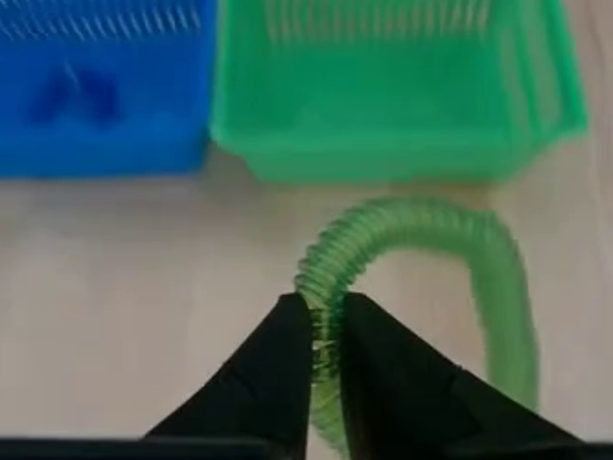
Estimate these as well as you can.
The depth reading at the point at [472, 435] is 62 mm.
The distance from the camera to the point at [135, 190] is 301 mm.
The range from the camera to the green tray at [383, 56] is 324 mm.
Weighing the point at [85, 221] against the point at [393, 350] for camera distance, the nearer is the point at [393, 350].
